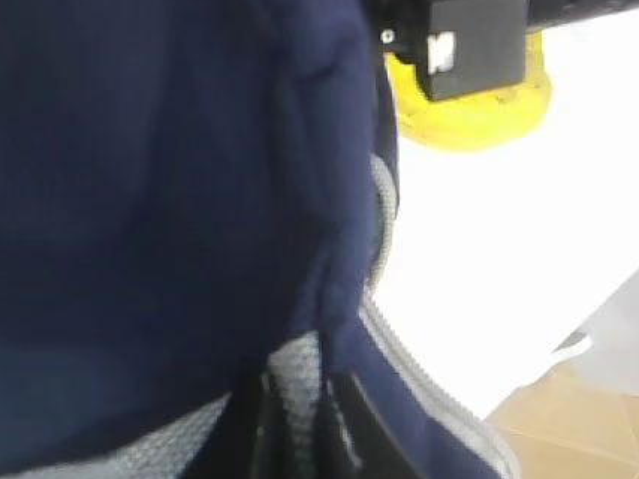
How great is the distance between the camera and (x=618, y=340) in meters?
1.536

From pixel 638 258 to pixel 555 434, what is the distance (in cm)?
133.9

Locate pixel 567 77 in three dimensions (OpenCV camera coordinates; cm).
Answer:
(15.1, -9.9, 45.9)

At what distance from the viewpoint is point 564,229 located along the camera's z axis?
454 millimetres

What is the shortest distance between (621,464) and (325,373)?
1.980 m

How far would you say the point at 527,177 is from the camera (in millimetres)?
435

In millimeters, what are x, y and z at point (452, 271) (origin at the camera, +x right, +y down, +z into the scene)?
(71, 17, 397)

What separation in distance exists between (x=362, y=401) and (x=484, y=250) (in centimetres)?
31.7

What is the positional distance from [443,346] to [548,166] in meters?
0.134

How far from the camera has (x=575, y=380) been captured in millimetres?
1768

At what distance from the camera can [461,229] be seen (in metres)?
0.402

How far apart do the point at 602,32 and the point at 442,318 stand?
0.226m

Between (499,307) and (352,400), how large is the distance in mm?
328

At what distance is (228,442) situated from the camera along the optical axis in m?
0.093

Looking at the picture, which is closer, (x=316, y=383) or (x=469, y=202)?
(x=316, y=383)

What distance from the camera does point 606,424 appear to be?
183.8cm

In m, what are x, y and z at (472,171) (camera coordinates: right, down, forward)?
(0.083, -0.037, 0.408)

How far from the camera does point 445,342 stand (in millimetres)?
392

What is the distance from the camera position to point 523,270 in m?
0.431

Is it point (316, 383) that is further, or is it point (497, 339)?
point (497, 339)

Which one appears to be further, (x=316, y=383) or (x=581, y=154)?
(x=581, y=154)
